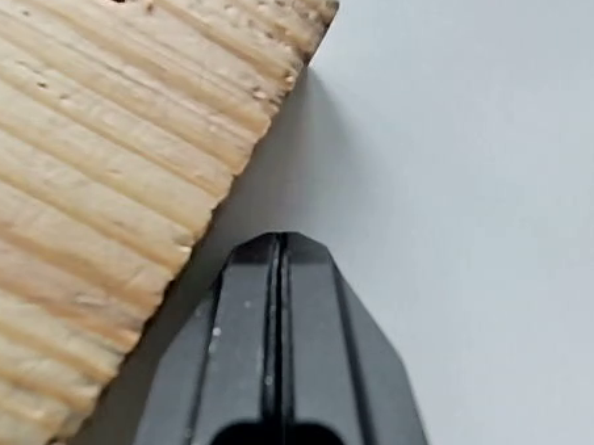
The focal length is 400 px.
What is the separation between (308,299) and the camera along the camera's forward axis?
0.242 ft

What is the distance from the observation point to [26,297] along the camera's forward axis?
66mm

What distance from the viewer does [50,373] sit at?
0.064 meters

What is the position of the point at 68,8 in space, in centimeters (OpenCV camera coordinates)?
(-4.5, -4.3, 7.9)

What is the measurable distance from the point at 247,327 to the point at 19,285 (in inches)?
1.51

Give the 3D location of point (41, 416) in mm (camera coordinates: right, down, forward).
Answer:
(-40, 30, 62)

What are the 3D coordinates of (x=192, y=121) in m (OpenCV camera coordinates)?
(-0.021, -0.020, 0.079)

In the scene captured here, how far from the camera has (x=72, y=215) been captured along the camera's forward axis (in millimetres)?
70

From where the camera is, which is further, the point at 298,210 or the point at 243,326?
the point at 298,210

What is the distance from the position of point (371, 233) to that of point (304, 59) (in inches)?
1.84

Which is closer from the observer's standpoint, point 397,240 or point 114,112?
point 114,112

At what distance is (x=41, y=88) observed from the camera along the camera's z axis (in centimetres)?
7.4

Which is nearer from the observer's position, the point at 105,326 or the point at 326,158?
the point at 105,326

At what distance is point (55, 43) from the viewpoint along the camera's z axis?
0.077 metres

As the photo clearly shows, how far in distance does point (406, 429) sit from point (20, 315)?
62 mm

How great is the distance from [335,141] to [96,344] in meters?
0.077

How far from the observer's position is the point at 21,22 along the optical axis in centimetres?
7.6

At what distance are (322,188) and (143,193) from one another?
48 mm

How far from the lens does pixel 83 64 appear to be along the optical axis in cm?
7.7

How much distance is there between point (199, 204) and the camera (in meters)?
0.075
